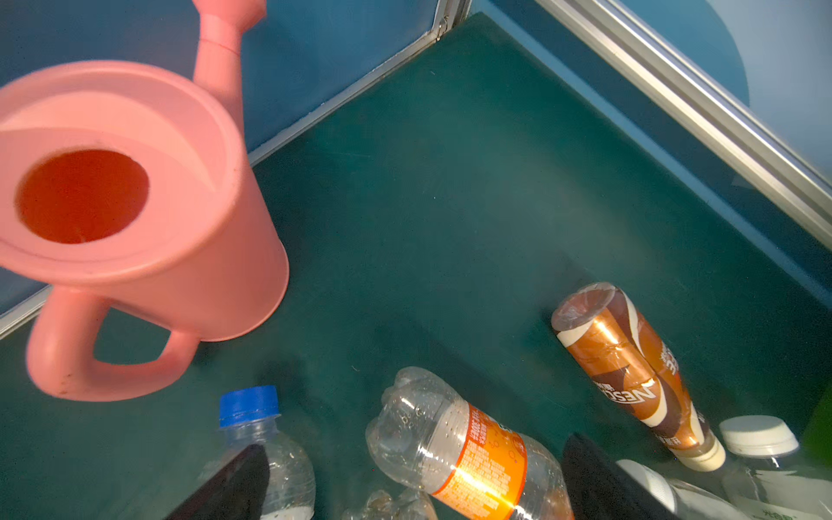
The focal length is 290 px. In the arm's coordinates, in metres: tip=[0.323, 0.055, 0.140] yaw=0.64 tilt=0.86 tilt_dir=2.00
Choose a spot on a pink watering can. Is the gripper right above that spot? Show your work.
Pink watering can: at (186, 222)
Where the gripper would land: (369, 430)
Offset right in the image ≈ -0.084 m
Offset up in the image ≈ 0.075 m
Image right, in the arm's axes = (cos(yaw), sin(yaw)) = (cos(0.64), sin(0.64)) = (0.802, 0.597)
Image up, in the arm's axes = (-sin(yaw), cos(yaw)) = (-0.597, 0.802)
Move = offset right * image right + offset up * image up = -0.084 * (0.802, 0.597) + 0.075 * (-0.597, 0.802) = (-0.112, 0.010) m
New position = tip + move = (0.323, 0.055) + (-0.112, 0.010) = (0.211, 0.065) m
Length of the move = sqrt((-0.112)^2 + 0.010^2) = 0.112 m
Lined up (within 0.02 m)? 0.112 >= 0.02, so no
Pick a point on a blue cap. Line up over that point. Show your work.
Blue cap: at (247, 405)
Where the gripper would land: (369, 430)
Offset right in the image ≈ -0.070 m
Offset up in the image ≈ 0.013 m
Image right, in the arm's axes = (cos(yaw), sin(yaw)) = (cos(0.64), sin(0.64)) = (0.802, 0.597)
Image up, in the arm's axes = (-sin(yaw), cos(yaw)) = (-0.597, 0.802)
Move = offset right * image right + offset up * image up = -0.070 * (0.802, 0.597) + 0.013 * (-0.597, 0.802) = (-0.064, -0.031) m
New position = tip + move = (0.323, 0.055) + (-0.064, -0.031) = (0.259, 0.024) m
Length of the move = sqrt((-0.064)^2 + (-0.031)^2) = 0.071 m
Already lined up (within 0.02 m)? 0.071 >= 0.02, so no
